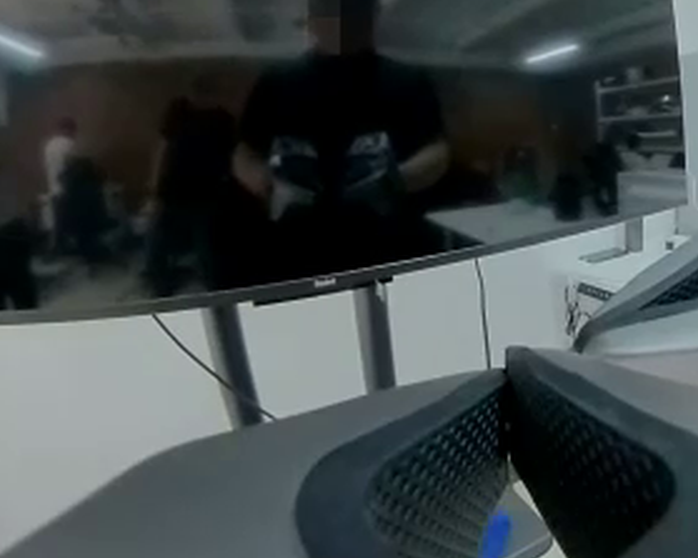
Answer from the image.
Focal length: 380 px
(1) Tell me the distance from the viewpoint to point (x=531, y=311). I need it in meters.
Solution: 1.035 meters
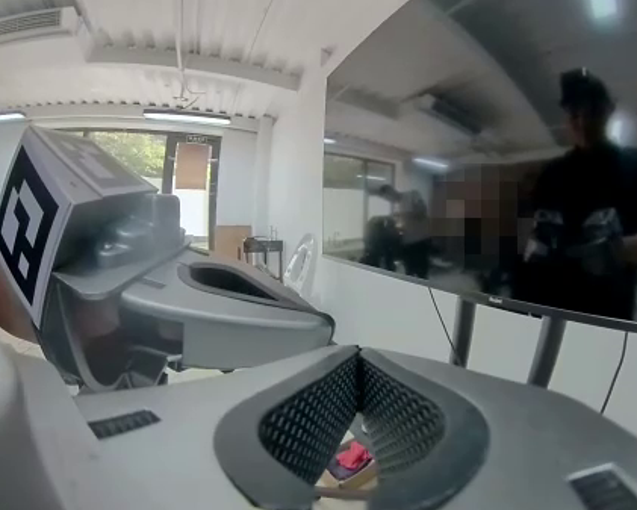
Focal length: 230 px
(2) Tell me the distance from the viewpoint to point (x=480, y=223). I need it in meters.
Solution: 0.286 meters
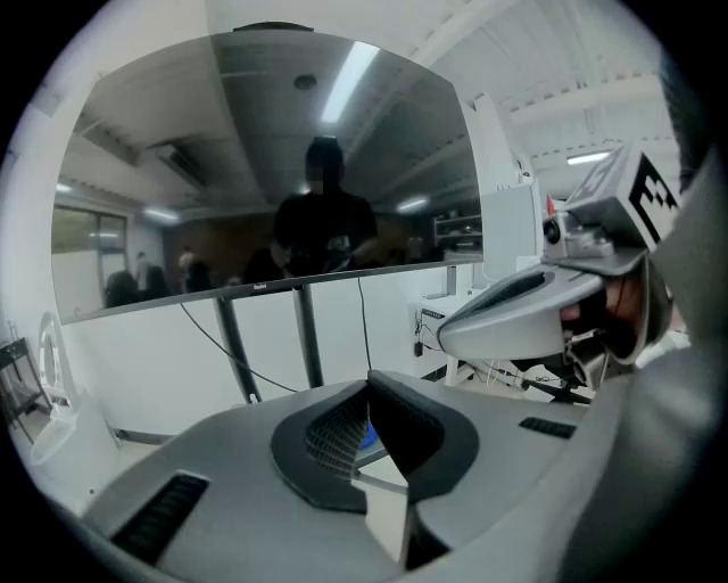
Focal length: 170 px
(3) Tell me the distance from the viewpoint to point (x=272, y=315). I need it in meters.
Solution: 0.721 meters
